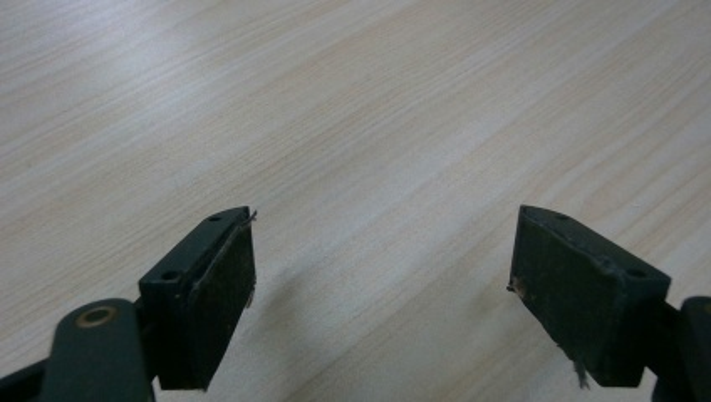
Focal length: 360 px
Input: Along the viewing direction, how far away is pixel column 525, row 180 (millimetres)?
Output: The range from the camera to pixel column 525, row 180 is 132 millimetres.
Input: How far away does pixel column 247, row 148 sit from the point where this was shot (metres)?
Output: In this image, the depth of pixel column 247, row 148 is roughly 0.140 metres.
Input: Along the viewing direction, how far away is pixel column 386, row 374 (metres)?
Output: Along the camera's viewing axis, pixel column 386, row 374 is 0.102 metres out.
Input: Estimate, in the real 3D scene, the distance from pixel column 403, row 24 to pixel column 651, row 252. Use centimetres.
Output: The actual distance between pixel column 403, row 24 and pixel column 651, row 252 is close to 13.8 centimetres.
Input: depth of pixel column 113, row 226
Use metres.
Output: In this image, the depth of pixel column 113, row 226 is roughly 0.124 metres.
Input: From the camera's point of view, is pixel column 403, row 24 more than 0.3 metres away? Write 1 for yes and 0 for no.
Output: 0
